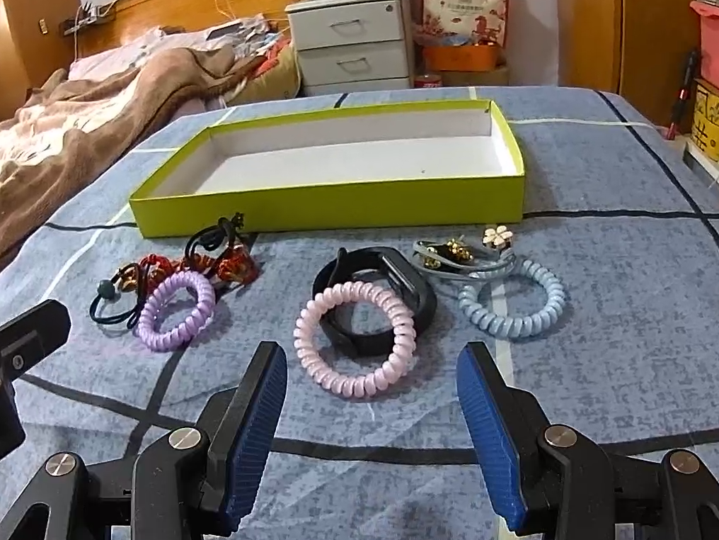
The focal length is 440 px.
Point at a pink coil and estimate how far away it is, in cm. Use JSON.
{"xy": [354, 387], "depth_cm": 17.3}
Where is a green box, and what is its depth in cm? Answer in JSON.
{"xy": [408, 163], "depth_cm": 34.2}
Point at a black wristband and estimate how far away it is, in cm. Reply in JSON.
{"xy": [385, 262], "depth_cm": 22.6}
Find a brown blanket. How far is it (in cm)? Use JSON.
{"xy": [39, 176], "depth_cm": 67.1}
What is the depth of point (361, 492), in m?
0.14
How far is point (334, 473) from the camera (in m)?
0.14
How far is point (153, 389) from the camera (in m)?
0.18
